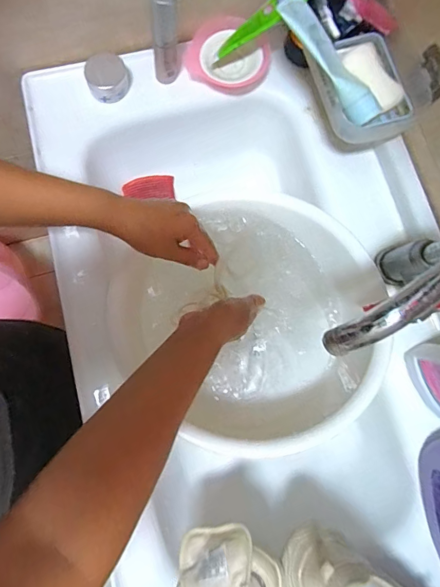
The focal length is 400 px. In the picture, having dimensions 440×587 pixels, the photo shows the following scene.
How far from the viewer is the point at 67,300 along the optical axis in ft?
1.675

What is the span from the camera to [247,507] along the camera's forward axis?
0.609m

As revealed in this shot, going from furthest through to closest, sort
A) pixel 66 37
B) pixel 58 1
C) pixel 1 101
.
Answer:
pixel 1 101 → pixel 66 37 → pixel 58 1

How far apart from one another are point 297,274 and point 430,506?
0.305 meters

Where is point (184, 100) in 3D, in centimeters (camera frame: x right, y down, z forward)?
(-5.4, -29.2, 55.6)

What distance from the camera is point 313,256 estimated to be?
59.0cm

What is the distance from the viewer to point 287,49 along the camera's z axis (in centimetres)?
55.1

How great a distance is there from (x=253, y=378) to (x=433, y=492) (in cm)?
23.3

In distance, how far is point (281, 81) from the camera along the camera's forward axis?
0.572 m

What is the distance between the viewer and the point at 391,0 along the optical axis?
1.527ft

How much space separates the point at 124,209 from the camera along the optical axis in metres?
0.392

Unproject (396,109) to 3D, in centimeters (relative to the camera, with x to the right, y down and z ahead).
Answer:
(22.2, -23.6, 49.3)

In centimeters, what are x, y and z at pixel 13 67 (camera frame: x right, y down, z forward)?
(-29.7, -32.5, 50.3)

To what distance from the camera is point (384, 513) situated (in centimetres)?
55.9

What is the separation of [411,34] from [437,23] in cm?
3.5

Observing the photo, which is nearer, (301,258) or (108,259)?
(108,259)

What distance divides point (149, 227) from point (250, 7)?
0.384 metres

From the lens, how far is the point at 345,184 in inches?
23.98

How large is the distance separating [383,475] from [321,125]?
0.489 m

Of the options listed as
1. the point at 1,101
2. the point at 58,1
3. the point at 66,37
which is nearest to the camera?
the point at 58,1

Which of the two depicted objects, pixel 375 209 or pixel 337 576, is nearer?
pixel 337 576

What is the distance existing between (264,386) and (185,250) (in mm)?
249

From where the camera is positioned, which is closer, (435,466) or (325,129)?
(435,466)
